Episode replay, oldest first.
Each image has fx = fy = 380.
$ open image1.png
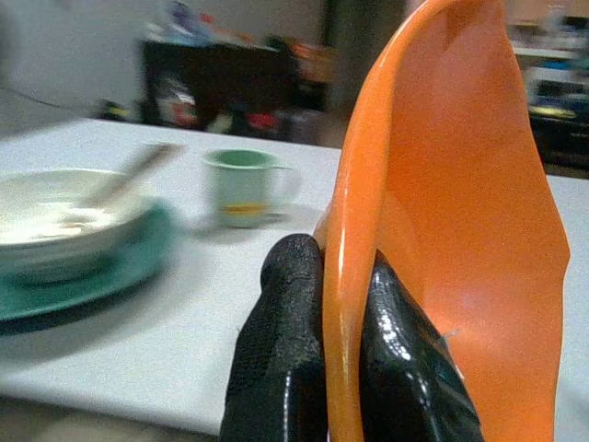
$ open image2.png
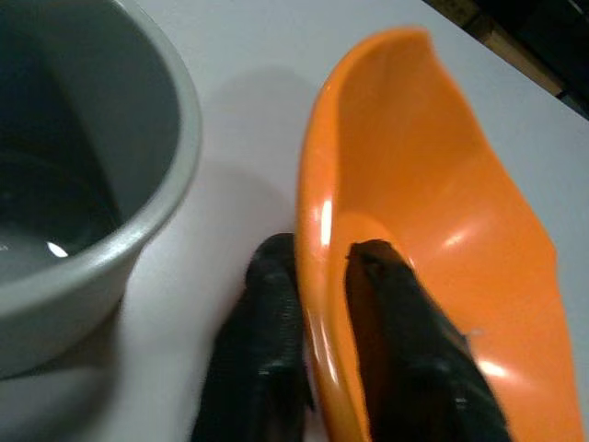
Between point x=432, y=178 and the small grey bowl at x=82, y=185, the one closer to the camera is the small grey bowl at x=82, y=185.
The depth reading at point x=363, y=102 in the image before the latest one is 7.1 cm.
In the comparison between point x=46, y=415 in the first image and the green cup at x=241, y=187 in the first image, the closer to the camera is point x=46, y=415 in the first image.
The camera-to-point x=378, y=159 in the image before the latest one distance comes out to 6.9 cm.
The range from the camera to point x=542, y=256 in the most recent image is 19.7 cm.
